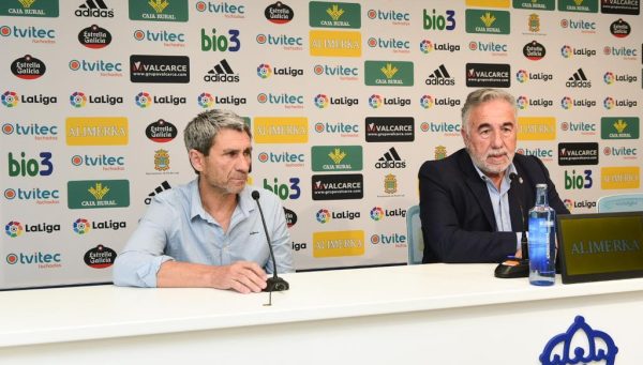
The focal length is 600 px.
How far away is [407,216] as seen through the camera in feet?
8.05

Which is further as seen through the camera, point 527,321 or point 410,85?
point 410,85

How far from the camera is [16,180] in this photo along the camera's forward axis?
3414 mm

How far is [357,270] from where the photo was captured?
6.28ft

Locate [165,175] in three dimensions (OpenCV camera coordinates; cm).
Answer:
(-94, -5, 366)

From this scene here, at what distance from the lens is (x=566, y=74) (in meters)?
4.43

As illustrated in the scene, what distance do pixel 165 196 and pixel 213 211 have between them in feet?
0.60

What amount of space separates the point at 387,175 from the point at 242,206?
1.93 m

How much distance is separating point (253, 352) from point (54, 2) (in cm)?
287

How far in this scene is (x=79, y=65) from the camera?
3.50 m

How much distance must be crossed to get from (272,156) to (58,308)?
2484mm

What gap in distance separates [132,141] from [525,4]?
2897 mm

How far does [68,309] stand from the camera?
4.63ft

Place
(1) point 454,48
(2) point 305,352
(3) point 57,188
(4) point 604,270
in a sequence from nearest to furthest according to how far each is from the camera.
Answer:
1. (2) point 305,352
2. (4) point 604,270
3. (3) point 57,188
4. (1) point 454,48

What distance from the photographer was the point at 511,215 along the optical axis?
2.37 meters

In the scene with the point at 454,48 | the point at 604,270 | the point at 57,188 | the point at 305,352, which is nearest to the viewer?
the point at 305,352

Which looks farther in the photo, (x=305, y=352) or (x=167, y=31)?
(x=167, y=31)

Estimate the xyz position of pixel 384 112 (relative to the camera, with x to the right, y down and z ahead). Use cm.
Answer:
(42, -46, 403)

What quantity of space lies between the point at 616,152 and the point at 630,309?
324 centimetres

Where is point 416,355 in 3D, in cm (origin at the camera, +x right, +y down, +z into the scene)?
(23, 42, 147)

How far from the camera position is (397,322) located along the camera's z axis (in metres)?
1.46

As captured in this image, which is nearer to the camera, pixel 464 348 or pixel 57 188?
pixel 464 348

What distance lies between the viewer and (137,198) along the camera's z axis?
3623 mm
